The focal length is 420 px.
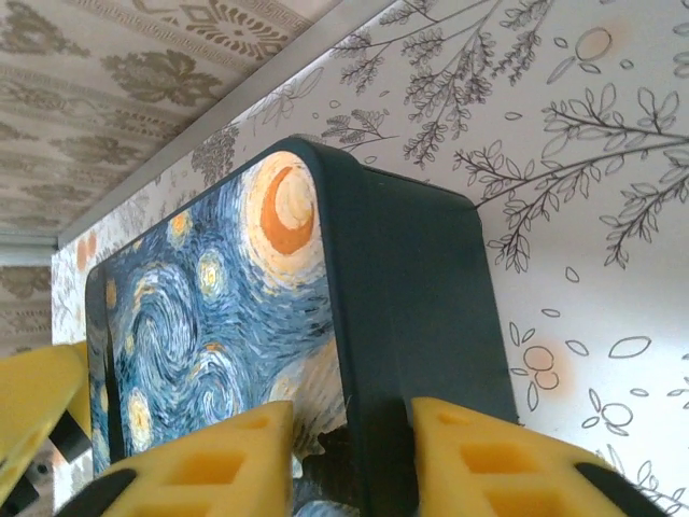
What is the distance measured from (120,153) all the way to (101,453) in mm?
285

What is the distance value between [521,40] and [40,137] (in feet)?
1.207

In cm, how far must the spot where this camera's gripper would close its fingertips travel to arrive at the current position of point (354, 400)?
1.3

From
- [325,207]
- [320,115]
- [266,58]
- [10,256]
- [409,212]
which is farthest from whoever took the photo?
[10,256]

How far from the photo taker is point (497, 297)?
0.139 metres

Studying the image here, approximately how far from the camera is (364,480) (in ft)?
0.260

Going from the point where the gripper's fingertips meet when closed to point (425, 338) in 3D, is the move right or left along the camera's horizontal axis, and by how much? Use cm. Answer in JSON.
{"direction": "right", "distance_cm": 1.8}

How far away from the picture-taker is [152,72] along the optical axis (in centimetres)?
26.7

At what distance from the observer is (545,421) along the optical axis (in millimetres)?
128

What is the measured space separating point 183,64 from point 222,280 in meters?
0.208

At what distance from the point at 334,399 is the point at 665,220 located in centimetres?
9.7

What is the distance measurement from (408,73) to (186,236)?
0.348ft

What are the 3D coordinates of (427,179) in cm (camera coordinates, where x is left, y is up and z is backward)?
(-3.0, 3.0, -15.9)

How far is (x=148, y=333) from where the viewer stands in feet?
0.489

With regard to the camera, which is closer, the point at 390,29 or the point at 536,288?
the point at 536,288

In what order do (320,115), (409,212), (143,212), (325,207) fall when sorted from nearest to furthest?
(325,207) < (409,212) < (320,115) < (143,212)

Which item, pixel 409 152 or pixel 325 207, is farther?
pixel 409 152

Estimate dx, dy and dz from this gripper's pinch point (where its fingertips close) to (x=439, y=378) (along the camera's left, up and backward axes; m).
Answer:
(-0.022, 0.005, -0.013)

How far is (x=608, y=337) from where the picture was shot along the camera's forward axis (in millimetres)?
117

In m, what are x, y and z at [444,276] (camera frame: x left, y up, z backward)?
(-0.027, -0.005, -0.120)

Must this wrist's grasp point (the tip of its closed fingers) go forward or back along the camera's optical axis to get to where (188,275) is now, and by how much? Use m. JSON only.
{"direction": "forward", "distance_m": 0.034}

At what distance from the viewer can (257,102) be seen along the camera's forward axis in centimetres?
23.8

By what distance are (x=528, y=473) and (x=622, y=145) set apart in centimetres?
9.7

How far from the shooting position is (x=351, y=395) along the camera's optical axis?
8.3 centimetres

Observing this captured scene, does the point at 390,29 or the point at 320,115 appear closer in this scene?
the point at 390,29

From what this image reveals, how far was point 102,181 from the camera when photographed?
0.445m

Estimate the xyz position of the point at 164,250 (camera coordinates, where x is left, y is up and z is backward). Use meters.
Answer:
(0.061, 0.003, -0.140)
